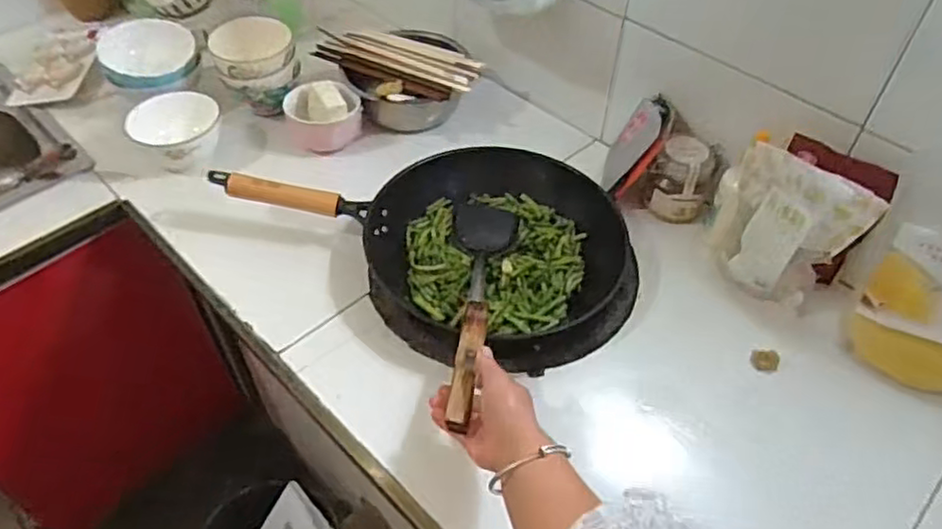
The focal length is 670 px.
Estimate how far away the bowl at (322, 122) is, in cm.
103.8
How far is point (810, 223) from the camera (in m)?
0.79
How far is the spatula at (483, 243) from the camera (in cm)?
78.7
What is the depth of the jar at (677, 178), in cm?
91.4
